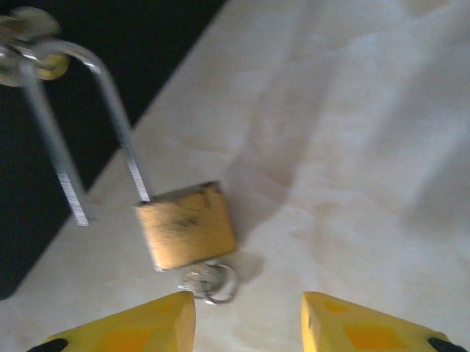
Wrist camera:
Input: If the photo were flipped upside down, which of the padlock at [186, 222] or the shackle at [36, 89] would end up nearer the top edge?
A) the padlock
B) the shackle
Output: A)
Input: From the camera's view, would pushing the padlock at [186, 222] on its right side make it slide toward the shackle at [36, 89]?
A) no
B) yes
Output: B)
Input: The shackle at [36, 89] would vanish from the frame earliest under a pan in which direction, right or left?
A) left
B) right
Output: B)
